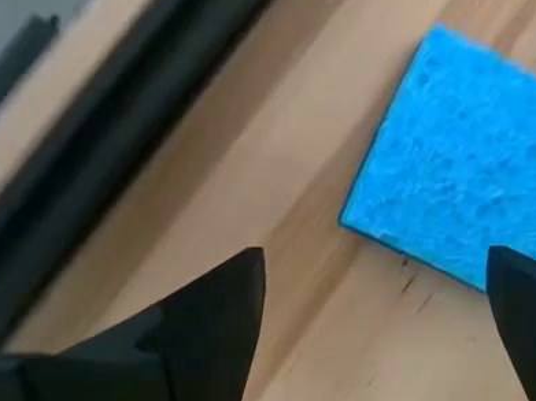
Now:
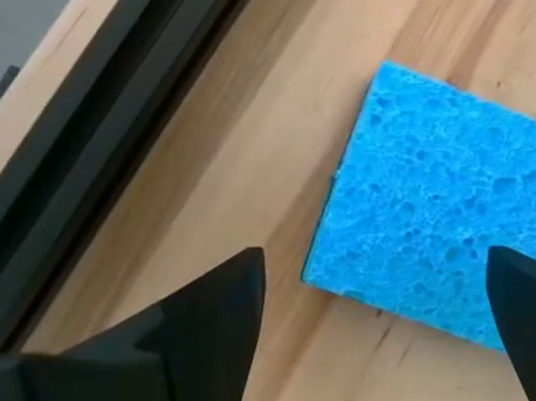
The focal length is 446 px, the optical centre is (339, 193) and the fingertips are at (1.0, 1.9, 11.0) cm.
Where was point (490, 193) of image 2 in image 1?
[522, 158]
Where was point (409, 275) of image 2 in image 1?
[441, 226]
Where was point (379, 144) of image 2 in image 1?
[424, 101]
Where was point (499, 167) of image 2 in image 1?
[533, 134]
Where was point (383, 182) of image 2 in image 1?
[425, 137]
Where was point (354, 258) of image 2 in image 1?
[393, 204]
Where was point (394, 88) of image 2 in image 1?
[442, 51]
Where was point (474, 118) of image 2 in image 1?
[516, 87]
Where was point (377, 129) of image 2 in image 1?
[424, 88]
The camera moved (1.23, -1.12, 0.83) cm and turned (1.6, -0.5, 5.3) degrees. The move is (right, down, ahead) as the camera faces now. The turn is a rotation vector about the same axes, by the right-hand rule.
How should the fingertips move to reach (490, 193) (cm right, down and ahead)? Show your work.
In image 1: (522, 158)
Lens distortion: small
Corrected for the turn = (522, 158) rotated by (-1.6, 0.5, -5.3) degrees = (523, 153)
Disparity in y = 153 − 193 = -40 px
Pixels from centre = 153 − 193 = -40 px
Depth = (focal length × move down − pixels from centre × move ahead) / disparity = (446 × (-1.12) − (-40) × 0.83) / (-40) = (-499.52 − (-33.2)) / (-40) = -466.32 / (-40) = 11.7 cm
Right of the camera = (x − centre x) × depth / focal length = (490 − 339) × 11.7 / 446 = 4.0 cm
Down from the camera = (y − centre y) × depth / focal length = (193 − 193) × 11.7 / 446 = 0.0 cm
From the fingertips = (right, down, depth) − fingertips = (4.0, 0.0, 11.7) − (1.0, 1.9, 11.0) = (3.0, -1.9, 0.7) cm
Between the fingers? maybe
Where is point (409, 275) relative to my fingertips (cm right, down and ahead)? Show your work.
In image 1: (441, 226)
Lens distortion: small
Corrected for the turn = (441, 226) rotated by (-1.6, 0.5, -5.3) degrees = (449, 229)
Disparity in y = 229 − 275 = -46 px
Pixels from centre = 229 − 193 = 36 px
Depth = (focal length × move down − pixels from centre × move ahead) / disparity = (446 × (-1.12) − 36 × 0.83) / (-46) = (-499.52 − 29.88) / (-46) = -529.4 / (-46) = 11.5 cm
Right of the camera = (x − centre x) × depth / focal length = (409 − 339) × 11.5 / 446 = 1.8 cm
Down from the camera = (y − centre y) × depth / focal length = (275 − 193) × 11.5 / 446 = 2.1 cm
From the fingertips = (right, down, depth) − fingertips = (1.8, 2.1, 11.5) − (1.0, 1.9, 11.0) = (0.8, 0.2, 0.5) cm
Between the fingers? yes
